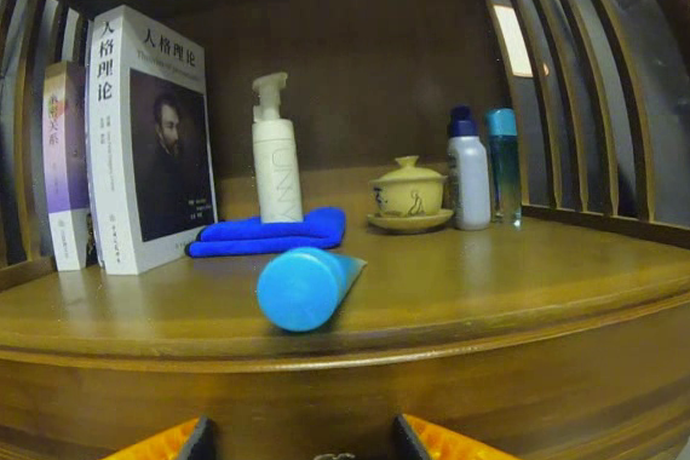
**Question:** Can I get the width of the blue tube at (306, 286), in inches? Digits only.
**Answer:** 1.3

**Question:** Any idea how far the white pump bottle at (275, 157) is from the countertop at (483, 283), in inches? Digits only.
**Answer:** 10.0

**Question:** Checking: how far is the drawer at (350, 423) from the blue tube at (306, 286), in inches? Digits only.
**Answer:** 2.5

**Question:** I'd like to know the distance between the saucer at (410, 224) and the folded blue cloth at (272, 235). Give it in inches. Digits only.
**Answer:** 5.2

